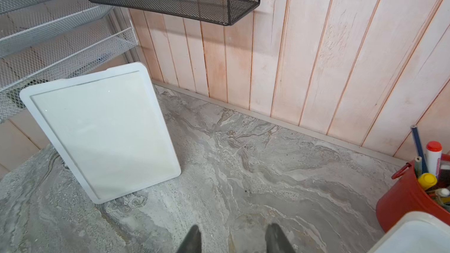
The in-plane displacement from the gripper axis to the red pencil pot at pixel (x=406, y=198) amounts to 24.0 centimeters right and 12.7 centimeters down.
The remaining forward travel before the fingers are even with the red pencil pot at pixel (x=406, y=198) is 14.6 centimeters.
